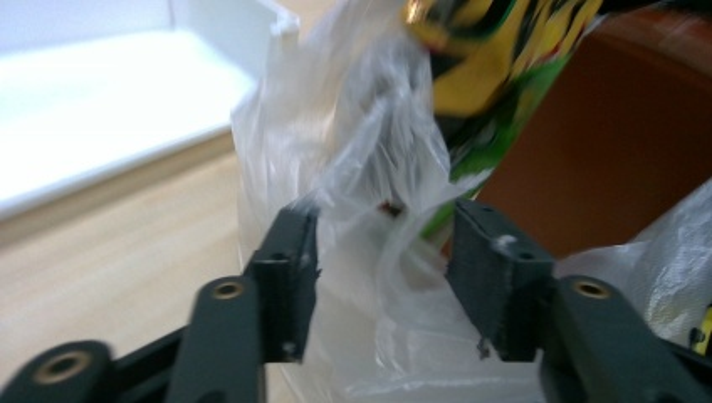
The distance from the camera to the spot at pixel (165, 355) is 6.5 centimetres.
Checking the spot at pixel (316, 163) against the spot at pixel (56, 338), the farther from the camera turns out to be the spot at pixel (56, 338).
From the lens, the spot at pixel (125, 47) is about 37.0 centimetres away.
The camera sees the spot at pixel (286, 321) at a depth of 7.6 centimetres.
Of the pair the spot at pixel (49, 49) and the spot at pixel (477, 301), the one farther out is the spot at pixel (49, 49).
